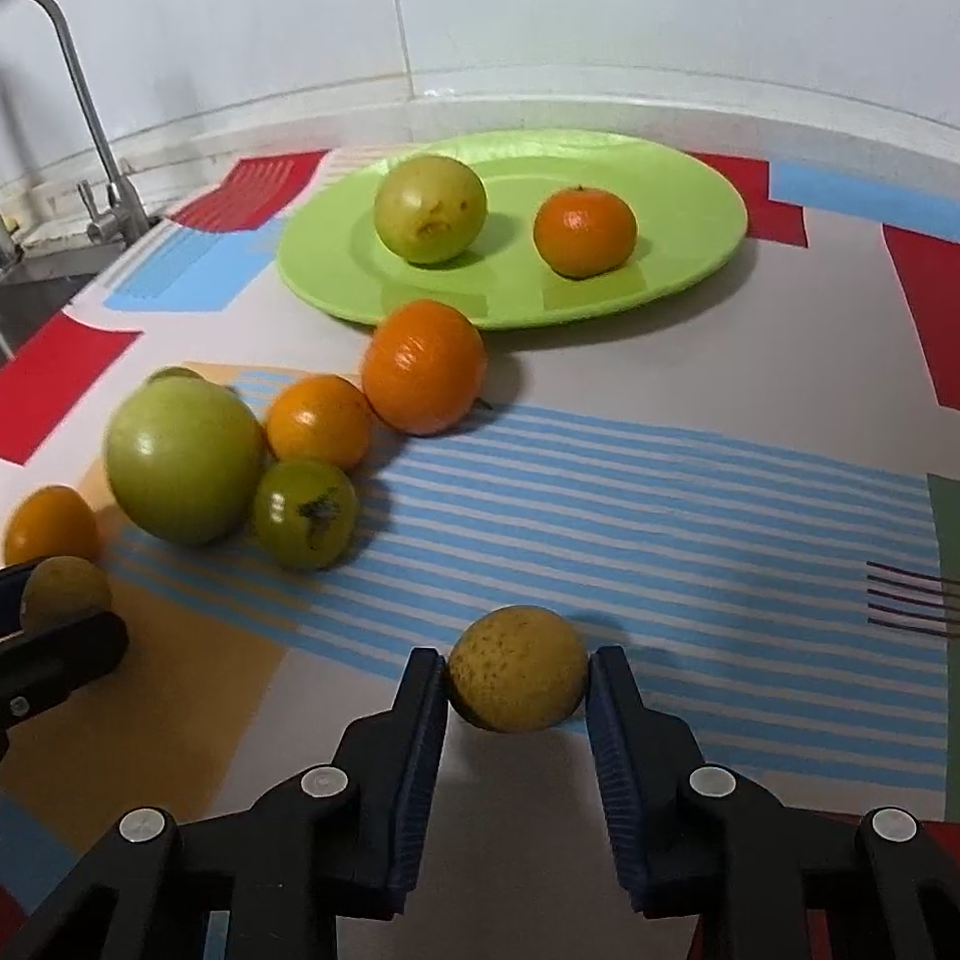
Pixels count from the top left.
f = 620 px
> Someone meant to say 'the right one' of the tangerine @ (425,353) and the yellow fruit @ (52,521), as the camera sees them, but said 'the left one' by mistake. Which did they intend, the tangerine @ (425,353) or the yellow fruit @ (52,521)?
The tangerine
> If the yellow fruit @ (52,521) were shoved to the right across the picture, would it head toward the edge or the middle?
The middle
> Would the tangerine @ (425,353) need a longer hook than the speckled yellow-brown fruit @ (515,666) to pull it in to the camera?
Yes
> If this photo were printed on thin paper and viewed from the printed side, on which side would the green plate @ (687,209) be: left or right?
Right
